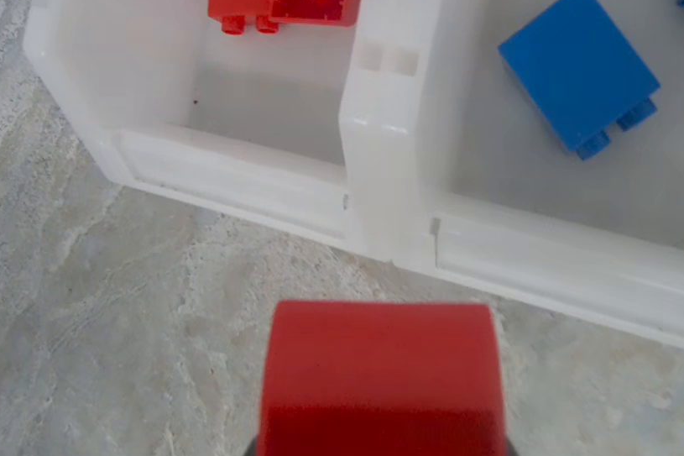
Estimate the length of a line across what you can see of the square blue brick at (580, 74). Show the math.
Actual span: about 3.2 cm
Edge pixels: (537, 107), (626, 40)
Span in pixels = sqrt((626 - 537)^2 + (107 - 40)^2) = 111 px
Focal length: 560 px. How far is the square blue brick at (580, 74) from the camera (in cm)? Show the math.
Depth = focal length * actual span / span in pixels = 560 * 3.2 / 111 = 16.1 cm
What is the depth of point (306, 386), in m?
0.07
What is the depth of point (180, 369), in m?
0.25
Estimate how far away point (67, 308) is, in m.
0.27
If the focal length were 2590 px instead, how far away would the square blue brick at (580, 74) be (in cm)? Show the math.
Depth = focal length * actual span / span in pixels = 2590 * 3.2 / 111 = 74.7 cm
